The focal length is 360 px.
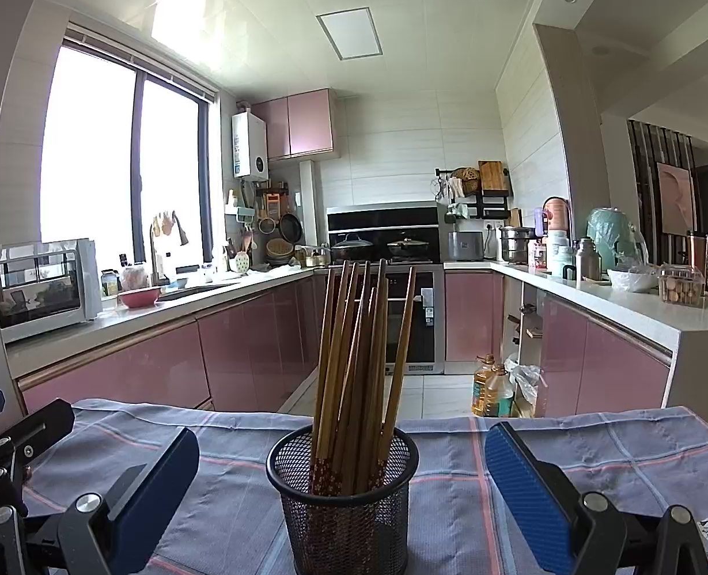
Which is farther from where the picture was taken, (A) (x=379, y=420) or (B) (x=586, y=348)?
(B) (x=586, y=348)

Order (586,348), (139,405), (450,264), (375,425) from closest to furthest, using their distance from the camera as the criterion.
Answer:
(375,425)
(139,405)
(586,348)
(450,264)

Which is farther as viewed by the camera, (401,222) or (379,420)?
(401,222)

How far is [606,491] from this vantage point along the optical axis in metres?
0.21

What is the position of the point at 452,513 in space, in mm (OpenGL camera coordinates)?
(81, -177, -232)

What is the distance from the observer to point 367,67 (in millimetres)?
2278

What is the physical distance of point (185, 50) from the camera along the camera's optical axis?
167.2 centimetres

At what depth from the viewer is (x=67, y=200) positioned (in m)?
1.18

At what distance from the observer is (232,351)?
55.19 inches

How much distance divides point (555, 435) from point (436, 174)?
273.9cm

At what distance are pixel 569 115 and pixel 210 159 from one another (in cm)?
234.3

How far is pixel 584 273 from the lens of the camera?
1124 mm

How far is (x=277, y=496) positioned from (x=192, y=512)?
0.08m

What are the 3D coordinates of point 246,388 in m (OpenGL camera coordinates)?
(-0.486, -0.449, -1.497)

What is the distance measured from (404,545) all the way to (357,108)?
3.19 meters

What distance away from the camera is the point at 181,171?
2121 millimetres

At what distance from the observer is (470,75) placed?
7.752 ft
